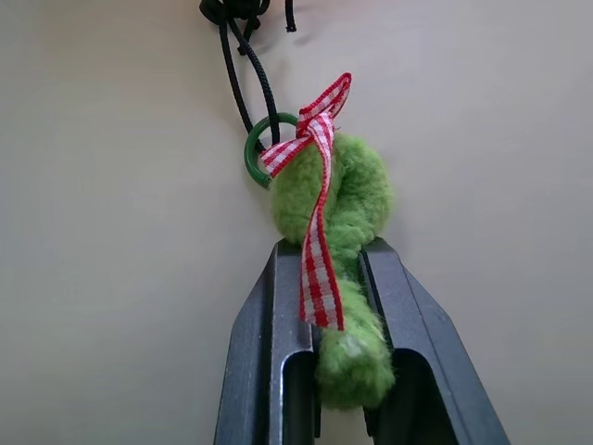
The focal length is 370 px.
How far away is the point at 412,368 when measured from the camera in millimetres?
61

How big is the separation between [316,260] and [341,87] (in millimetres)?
47

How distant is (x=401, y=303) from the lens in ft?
0.224

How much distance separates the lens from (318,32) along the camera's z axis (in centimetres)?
13.7

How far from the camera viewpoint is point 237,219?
11.4cm

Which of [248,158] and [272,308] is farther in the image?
[248,158]

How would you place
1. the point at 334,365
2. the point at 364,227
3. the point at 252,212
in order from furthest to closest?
the point at 252,212, the point at 364,227, the point at 334,365

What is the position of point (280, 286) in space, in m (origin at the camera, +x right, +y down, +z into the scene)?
(-0.002, 0.013, 0.072)

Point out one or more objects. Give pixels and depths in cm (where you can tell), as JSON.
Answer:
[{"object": "red-and-white checked ribbon", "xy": [317, 233], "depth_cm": 8.0}, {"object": "small green ring", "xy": [253, 157]}]

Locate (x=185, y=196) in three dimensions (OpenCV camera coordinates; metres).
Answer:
(-0.034, -0.008, 0.117)

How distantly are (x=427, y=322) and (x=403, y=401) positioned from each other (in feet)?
0.047

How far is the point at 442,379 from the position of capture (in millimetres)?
57

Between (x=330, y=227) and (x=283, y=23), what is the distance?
0.094m

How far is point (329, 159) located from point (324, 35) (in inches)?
3.04

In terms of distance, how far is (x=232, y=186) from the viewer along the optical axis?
0.385ft

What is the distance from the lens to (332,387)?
0.060 meters

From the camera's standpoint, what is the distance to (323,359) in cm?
6.0

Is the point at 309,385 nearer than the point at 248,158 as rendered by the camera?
Yes
